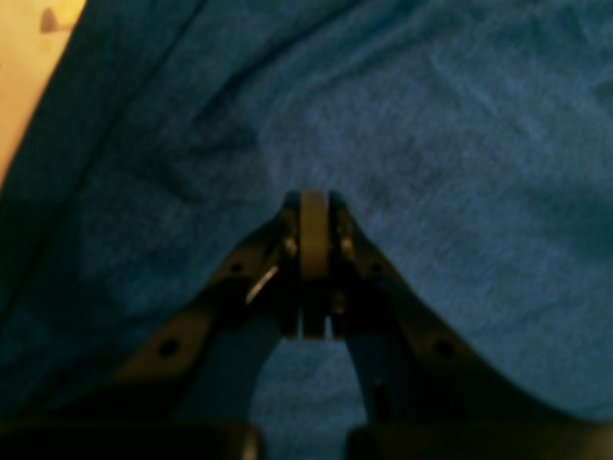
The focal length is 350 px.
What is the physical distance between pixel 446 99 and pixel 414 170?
0.111ft

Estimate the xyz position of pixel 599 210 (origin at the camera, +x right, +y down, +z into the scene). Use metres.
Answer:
(0.153, -0.010, 0.178)

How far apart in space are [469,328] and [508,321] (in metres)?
0.024

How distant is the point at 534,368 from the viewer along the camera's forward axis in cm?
18.9

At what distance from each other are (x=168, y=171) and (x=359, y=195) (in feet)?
0.248

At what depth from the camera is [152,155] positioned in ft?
0.411

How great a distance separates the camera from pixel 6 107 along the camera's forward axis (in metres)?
0.113

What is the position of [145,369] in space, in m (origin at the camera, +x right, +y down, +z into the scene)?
(-0.028, 0.024, 0.060)

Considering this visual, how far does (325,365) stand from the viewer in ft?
0.505

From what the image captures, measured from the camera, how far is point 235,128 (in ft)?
0.431

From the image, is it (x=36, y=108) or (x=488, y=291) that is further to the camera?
(x=488, y=291)

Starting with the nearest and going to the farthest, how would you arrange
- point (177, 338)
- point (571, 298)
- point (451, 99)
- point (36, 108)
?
point (177, 338)
point (36, 108)
point (451, 99)
point (571, 298)

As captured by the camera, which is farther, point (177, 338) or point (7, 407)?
point (7, 407)

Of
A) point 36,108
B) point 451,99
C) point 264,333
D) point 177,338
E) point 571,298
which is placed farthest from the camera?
point 571,298

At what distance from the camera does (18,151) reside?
11.5 centimetres

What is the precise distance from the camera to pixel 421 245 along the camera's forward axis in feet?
0.514

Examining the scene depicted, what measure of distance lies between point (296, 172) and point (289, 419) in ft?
0.356

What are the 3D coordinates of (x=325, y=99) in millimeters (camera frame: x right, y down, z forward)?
(8, -52, 138)

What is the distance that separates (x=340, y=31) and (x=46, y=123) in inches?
4.35

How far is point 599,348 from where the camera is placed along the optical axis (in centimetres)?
19.9

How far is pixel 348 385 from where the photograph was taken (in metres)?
0.158

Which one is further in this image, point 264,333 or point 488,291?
point 488,291

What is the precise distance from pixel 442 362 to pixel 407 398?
1.1cm
